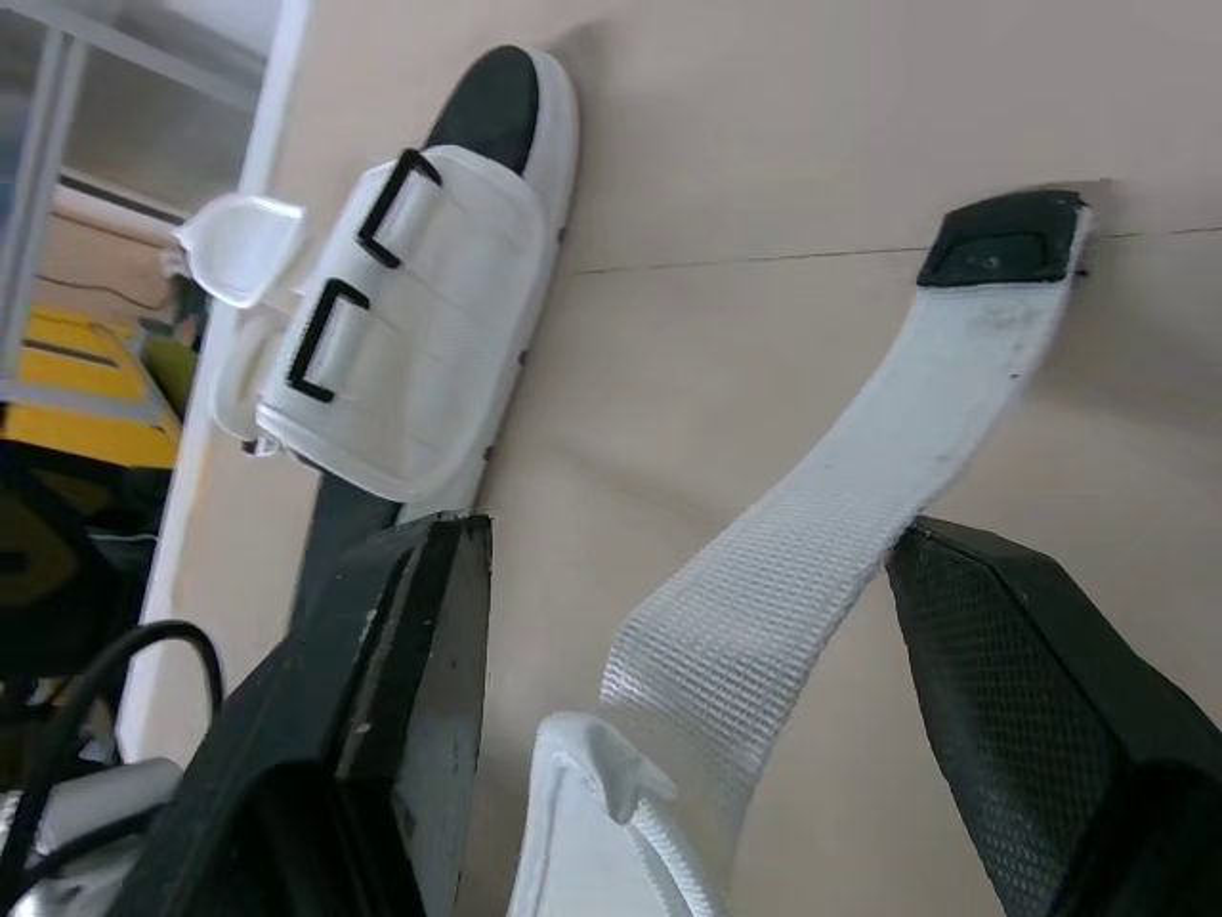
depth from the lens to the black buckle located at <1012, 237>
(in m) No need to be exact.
It's about 0.13 m away.
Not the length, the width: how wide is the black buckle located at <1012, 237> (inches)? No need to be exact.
I'd estimate 1 in.
